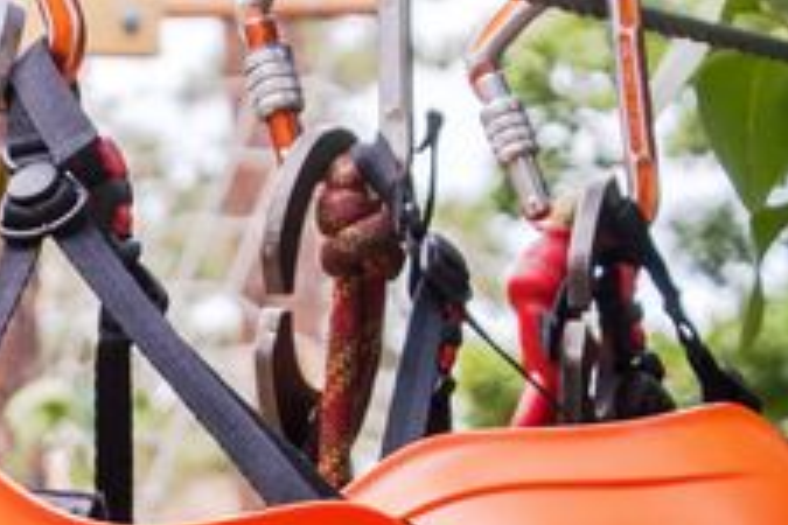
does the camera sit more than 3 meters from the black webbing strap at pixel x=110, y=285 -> No
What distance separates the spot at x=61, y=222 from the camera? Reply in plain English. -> I'd estimate 1.59 meters.
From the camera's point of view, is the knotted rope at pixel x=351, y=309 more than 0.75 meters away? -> Yes
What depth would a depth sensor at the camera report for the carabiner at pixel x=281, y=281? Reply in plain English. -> The carabiner at pixel x=281, y=281 sits about 1.77 meters away.
